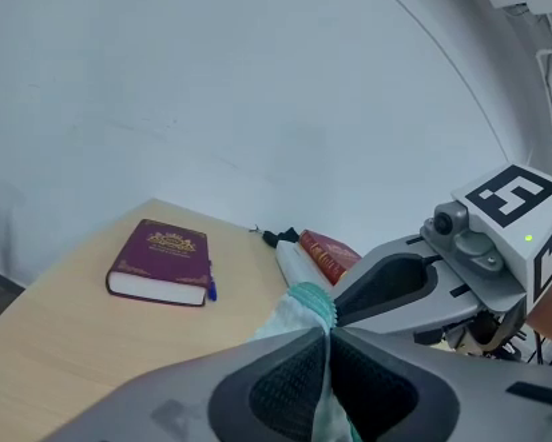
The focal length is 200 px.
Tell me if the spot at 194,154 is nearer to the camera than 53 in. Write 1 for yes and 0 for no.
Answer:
1
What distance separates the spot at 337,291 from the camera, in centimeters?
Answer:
14.5 cm.
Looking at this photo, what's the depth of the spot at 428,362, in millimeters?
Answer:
49 mm.
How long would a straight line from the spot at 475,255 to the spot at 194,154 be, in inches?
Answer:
31.7 in.
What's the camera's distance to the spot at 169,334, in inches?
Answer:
9.9 in.
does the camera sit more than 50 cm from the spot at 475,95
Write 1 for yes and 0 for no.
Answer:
1
